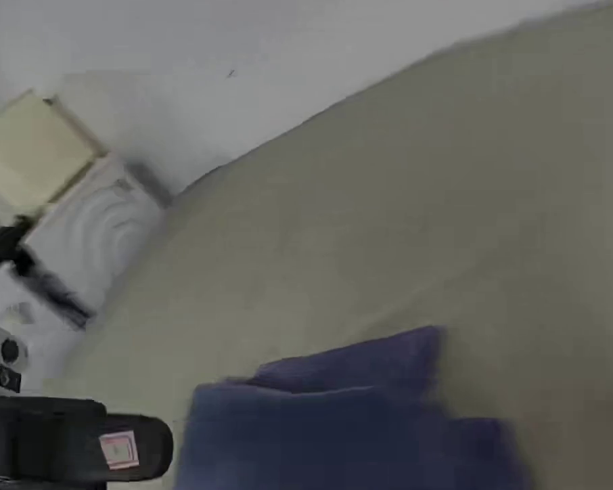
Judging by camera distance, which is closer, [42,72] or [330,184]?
[330,184]

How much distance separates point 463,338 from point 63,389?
0.897 m

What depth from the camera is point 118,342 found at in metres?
0.693

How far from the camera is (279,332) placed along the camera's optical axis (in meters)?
0.366

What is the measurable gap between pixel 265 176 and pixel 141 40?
2.781ft

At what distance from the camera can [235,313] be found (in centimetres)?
45.1

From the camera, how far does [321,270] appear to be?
40.5 centimetres

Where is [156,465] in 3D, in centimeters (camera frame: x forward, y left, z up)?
(15.3, 7.3, -10.2)

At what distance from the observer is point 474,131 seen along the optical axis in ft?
1.486

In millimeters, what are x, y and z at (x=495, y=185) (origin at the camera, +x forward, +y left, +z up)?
(340, -177, 64)

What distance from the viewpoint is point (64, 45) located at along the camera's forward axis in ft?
4.180

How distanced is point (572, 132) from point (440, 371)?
30.0 centimetres

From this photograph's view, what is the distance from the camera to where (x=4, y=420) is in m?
0.131

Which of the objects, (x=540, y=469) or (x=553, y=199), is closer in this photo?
(x=540, y=469)

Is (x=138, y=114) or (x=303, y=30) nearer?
(x=303, y=30)

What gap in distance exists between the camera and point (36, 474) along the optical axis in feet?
0.428

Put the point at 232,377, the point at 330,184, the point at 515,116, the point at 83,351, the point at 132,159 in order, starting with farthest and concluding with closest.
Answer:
the point at 132,159
the point at 83,351
the point at 330,184
the point at 515,116
the point at 232,377

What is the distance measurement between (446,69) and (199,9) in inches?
31.86

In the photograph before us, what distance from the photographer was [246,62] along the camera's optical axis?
1198 millimetres

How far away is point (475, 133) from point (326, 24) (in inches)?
31.81

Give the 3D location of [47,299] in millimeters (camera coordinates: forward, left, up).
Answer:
(1070, 848, -135)

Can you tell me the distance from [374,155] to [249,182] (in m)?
0.431

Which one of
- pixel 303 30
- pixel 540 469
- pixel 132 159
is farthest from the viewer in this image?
pixel 132 159
